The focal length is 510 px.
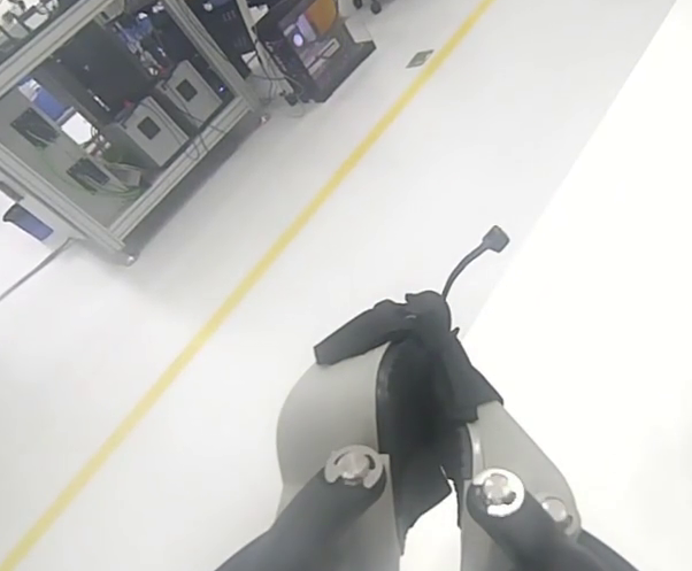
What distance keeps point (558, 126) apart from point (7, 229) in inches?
184.79

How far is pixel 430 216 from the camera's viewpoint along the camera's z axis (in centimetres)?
179.4

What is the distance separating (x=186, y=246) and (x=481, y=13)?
1849mm

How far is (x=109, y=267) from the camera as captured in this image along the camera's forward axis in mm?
3205

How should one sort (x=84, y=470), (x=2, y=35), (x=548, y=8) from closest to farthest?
(x=84, y=470) < (x=548, y=8) < (x=2, y=35)

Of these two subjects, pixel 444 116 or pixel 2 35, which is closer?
pixel 444 116

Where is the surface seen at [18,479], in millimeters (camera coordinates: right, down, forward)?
(-1286, 817, 2238)

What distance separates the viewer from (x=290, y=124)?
122.78 inches

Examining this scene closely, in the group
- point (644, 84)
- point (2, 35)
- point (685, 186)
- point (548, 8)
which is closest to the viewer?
point (685, 186)

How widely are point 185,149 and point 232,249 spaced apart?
919 mm

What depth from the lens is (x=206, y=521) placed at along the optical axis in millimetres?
1482

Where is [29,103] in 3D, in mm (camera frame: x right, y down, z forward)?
(-1446, -809, 2902)

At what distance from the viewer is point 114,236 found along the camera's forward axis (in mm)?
3013

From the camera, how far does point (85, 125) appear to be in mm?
3263

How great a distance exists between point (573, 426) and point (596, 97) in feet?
5.466

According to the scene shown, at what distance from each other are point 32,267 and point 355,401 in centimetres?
436.1

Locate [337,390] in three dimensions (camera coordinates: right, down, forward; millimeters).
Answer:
(-1, 24, 110)

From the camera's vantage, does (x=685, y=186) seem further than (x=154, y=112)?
No

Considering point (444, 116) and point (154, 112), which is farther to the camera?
point (154, 112)

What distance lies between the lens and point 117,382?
2318 mm

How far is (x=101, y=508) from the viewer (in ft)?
5.934

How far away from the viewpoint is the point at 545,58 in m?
2.024

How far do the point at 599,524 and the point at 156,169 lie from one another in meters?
3.180
